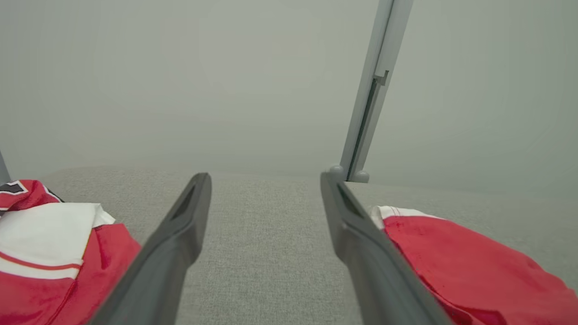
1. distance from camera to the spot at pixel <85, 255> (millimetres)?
About 213mm.
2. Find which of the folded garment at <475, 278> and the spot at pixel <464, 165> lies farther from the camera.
The spot at pixel <464, 165> is more distant.
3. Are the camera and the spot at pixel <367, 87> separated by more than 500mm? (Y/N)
Y
